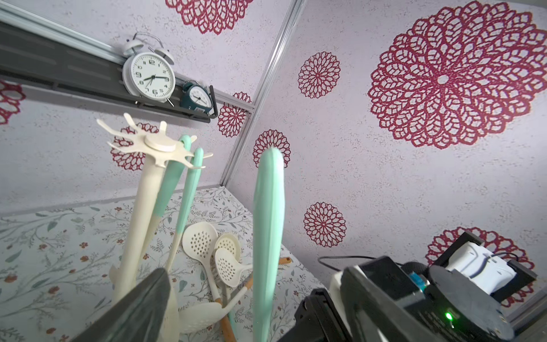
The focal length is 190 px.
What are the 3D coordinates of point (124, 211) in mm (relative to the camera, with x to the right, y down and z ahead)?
(-425, 122, 601)

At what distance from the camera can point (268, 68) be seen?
2.746ft

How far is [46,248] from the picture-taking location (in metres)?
0.425

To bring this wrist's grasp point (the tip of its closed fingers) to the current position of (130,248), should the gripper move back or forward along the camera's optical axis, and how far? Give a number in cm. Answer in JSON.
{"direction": "forward", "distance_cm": 11.4}

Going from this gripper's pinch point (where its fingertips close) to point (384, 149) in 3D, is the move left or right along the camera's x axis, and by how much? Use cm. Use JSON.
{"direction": "right", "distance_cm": 42.5}

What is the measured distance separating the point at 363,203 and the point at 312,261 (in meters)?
0.316

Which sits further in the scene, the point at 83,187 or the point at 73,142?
the point at 83,187

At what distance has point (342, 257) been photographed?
744 mm

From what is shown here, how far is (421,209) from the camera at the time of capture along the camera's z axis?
603 millimetres

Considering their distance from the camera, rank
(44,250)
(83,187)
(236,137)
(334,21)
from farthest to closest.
(236,137) → (334,21) → (83,187) → (44,250)

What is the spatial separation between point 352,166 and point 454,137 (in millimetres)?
281

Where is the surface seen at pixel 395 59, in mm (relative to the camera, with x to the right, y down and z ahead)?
(442, -337, 623)

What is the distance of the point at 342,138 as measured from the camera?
2.392 feet

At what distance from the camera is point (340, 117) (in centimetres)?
72.8

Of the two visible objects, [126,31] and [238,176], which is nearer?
[126,31]

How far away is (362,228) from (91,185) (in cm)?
91.1

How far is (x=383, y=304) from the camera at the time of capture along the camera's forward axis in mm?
73

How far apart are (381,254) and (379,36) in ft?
2.298

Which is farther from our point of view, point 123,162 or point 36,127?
point 123,162

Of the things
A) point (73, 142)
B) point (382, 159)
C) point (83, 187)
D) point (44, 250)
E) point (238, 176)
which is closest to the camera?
point (44, 250)

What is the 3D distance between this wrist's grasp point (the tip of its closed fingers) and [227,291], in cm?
50.7

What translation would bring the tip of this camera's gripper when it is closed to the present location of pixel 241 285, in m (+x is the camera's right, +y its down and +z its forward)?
(-0.055, 0.273, 0.473)

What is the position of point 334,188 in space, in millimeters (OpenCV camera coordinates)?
(291, 71, 753)

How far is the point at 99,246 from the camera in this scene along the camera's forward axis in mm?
478

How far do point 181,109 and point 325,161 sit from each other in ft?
1.801

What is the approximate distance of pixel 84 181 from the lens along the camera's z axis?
22.12 inches

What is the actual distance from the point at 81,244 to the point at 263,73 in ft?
2.671
